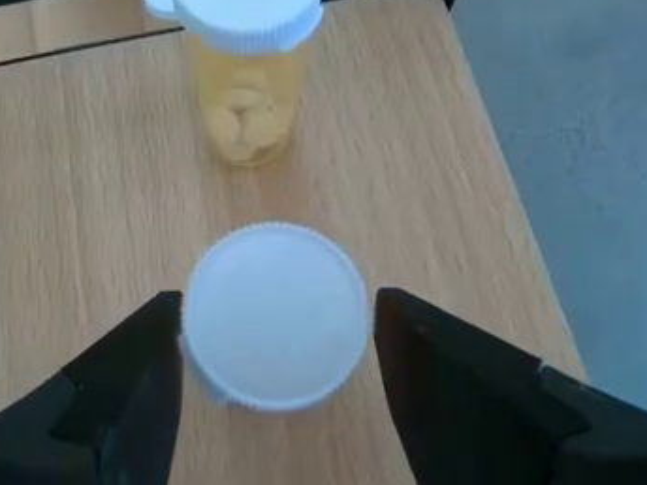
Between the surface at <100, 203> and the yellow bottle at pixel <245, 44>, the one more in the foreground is the yellow bottle at pixel <245, 44>.
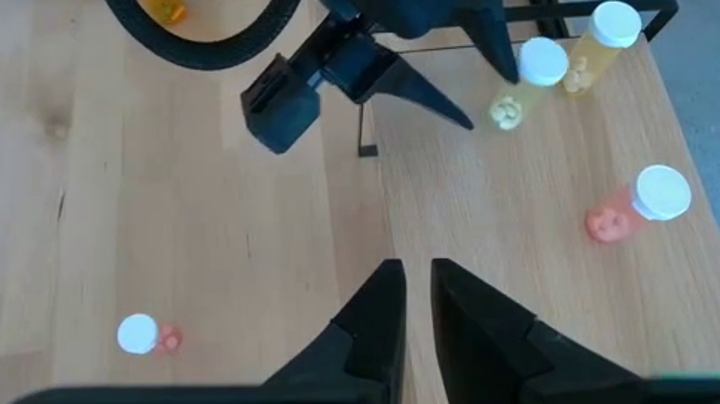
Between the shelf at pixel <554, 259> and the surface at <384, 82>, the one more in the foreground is the surface at <384, 82>.
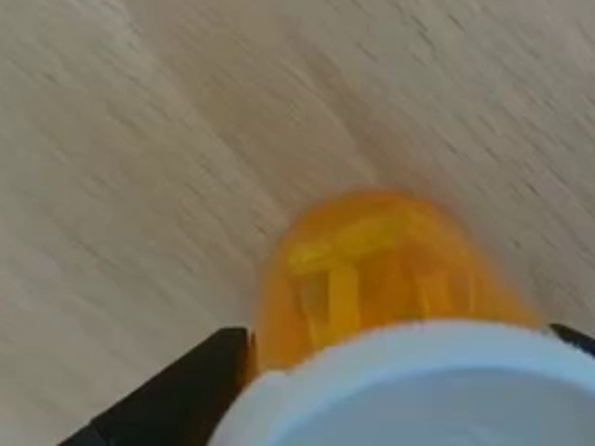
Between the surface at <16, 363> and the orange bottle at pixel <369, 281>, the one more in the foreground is the orange bottle at pixel <369, 281>.
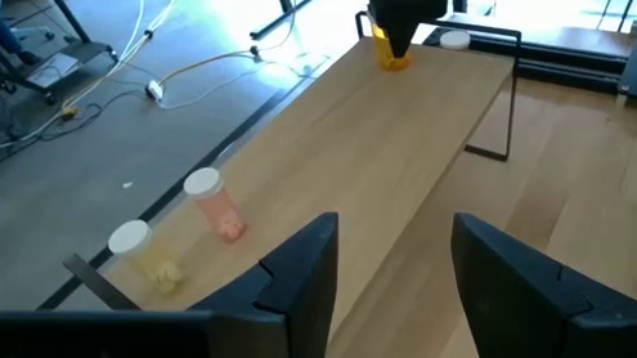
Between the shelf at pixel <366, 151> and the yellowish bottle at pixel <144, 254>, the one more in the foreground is the yellowish bottle.
